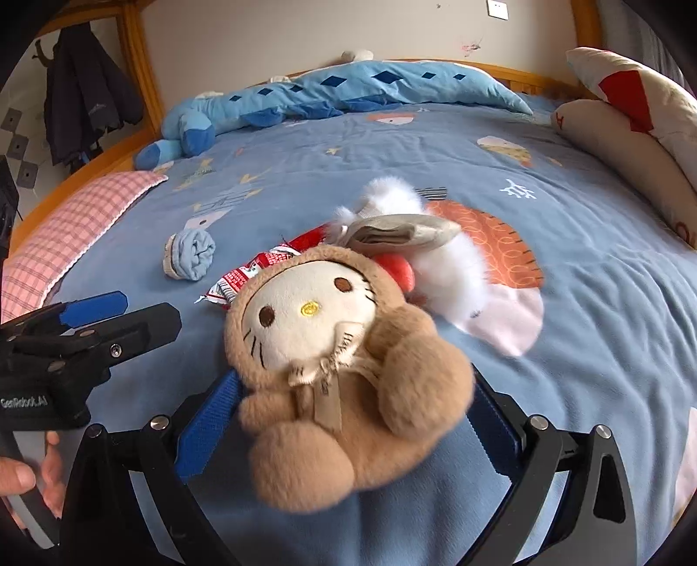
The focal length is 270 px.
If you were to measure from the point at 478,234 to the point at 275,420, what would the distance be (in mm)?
210

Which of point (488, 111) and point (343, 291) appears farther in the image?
point (488, 111)

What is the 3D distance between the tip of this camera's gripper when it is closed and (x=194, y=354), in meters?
0.117

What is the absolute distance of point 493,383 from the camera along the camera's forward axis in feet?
0.397

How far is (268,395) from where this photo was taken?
93 millimetres

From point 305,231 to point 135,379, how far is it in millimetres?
208

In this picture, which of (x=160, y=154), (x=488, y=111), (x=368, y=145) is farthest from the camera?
(x=160, y=154)

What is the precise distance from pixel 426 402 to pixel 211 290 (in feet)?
0.495

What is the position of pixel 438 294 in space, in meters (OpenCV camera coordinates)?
(0.055, 0.001, 0.155)

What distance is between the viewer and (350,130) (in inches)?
21.80

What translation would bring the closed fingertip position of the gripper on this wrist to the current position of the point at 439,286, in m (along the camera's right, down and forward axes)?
(0.054, -0.040, 0.023)

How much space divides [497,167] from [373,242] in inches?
13.05

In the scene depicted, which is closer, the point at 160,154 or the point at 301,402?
the point at 301,402

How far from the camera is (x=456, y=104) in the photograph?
684 mm

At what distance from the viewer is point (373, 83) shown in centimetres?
65.6

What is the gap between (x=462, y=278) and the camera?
14.4 cm

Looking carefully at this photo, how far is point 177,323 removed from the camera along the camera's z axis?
10.6cm

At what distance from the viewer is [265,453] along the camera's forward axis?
0.068 m

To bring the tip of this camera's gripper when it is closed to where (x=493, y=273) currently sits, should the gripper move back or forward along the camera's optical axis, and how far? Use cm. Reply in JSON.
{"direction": "forward", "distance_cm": 4.9}

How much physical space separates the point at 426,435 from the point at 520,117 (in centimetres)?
93.8

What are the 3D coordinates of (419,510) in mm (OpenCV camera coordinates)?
(32, 97, 86)

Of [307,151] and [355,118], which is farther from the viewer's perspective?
[355,118]

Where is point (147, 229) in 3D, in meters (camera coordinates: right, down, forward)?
(-0.356, -0.113, 0.370)

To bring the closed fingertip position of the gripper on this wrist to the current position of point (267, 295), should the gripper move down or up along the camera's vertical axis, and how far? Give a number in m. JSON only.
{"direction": "up", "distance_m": 0.035}

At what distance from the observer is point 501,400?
0.077 m

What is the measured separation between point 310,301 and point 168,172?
0.897m

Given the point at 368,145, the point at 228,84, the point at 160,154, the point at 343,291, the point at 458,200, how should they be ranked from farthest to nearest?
1. the point at 228,84
2. the point at 160,154
3. the point at 368,145
4. the point at 458,200
5. the point at 343,291
